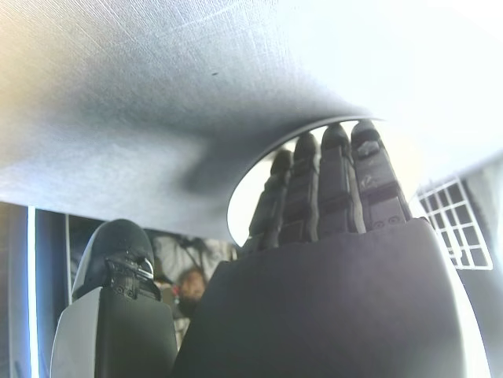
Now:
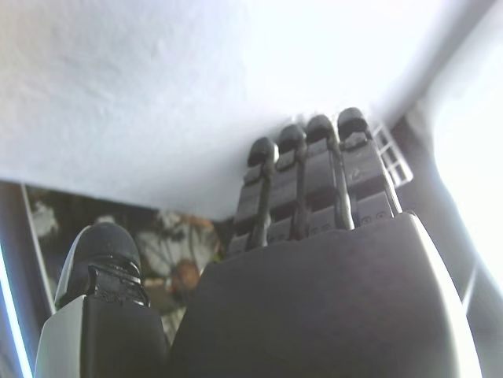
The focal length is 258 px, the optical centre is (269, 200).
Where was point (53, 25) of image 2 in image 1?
[171, 100]
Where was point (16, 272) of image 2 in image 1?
[46, 278]
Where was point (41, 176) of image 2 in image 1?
[100, 212]
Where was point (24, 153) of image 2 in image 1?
[92, 195]
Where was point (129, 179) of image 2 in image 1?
[182, 217]
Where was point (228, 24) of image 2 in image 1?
[350, 109]
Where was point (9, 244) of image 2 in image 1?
[45, 248]
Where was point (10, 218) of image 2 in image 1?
[52, 221]
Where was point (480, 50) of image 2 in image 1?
out of view
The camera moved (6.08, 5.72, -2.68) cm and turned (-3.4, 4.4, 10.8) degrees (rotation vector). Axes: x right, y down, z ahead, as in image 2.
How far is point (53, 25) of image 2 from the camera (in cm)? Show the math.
Same point in image 1: (171, 100)
Lens distortion: too large to triangulate
Estimated depth ≈ 14.8 cm
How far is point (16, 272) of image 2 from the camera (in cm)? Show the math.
Same point in image 1: (46, 278)
Lens distortion: small
Without the rotation = (46, 278) rotated by (3.4, -4.4, -10.8) degrees = (33, 310)
Parallax in y = 310 - 272 = 38 px
Pixels from centre = 310 - 200 = 110 px
Depth = (focal length * move down - pixels from centre * move ahead) / parallax = (258 * 5.72 - 110 * (-2.68)) / 38 = (1475.76 - (-294.8)) / 38 = 1770.56 / 38 = 46.6 cm
